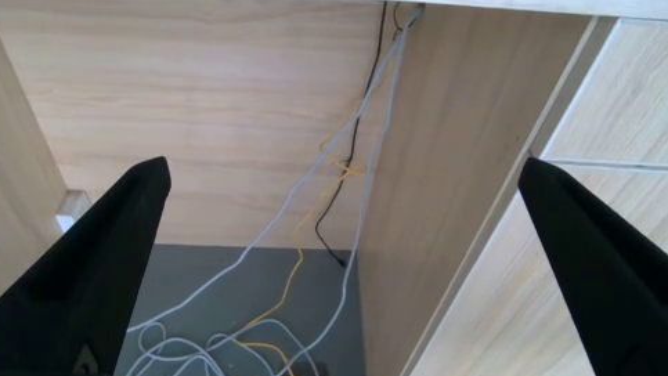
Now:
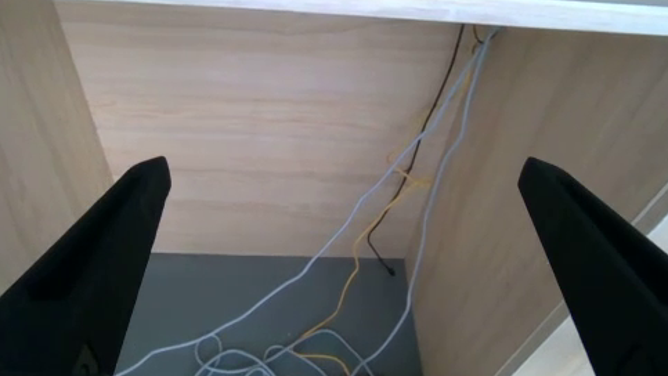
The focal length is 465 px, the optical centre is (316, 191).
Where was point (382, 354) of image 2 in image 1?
[321, 343]
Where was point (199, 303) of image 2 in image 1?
[147, 291]
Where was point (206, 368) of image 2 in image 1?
[148, 355]
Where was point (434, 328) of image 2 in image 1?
[373, 317]
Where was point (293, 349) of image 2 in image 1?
[237, 337]
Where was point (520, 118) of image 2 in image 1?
[429, 104]
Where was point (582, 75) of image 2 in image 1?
[469, 58]
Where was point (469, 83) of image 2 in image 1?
[396, 71]
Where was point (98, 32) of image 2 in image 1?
[25, 18]
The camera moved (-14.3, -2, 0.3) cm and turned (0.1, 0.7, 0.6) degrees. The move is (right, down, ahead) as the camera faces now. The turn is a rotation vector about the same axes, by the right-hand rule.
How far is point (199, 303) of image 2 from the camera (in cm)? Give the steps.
In image 1: (147, 291)
Lens distortion: small
With the camera's turn undone = (147, 291) rotated by (-0.1, -0.7, -0.6) degrees = (142, 294)
Shift in x = 142 - 199 = -57 px
Pixels from centre = 142 - 316 = -174 px
Depth = (focal length * move right - pixels from centre * move ahead) / shift = (465 * (-14.3) - (-174) * 0.3) / (-57) = (-6649.5 - (-52.2)) / (-57) = -6597.3 / (-57) = 115.7 cm
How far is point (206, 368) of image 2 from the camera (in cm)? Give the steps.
In image 1: (148, 355)
Lens distortion: small
With the camera's turn undone = (148, 355) rotated by (-0.1, -0.7, -0.6) degrees = (143, 358)
Shift in x = 143 - 206 = -63 px
Pixels from centre = 143 - 316 = -173 px
Depth = (focal length * move right - pixels from centre * move ahead) / shift = (465 * (-14.3) - (-173) * 0.3) / (-63) = (-6649.5 - (-51.9)) / (-63) = -6597.6 / (-63) = 104.7 cm
